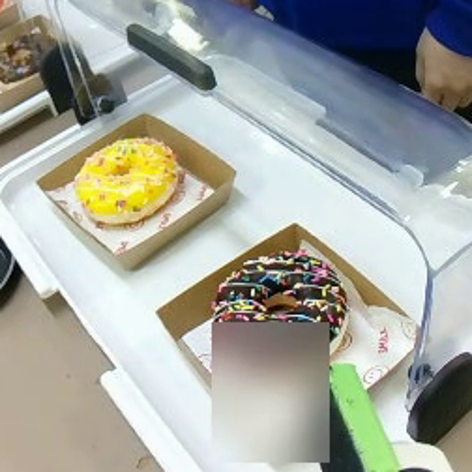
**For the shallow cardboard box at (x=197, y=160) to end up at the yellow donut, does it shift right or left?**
left

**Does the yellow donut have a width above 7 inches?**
no

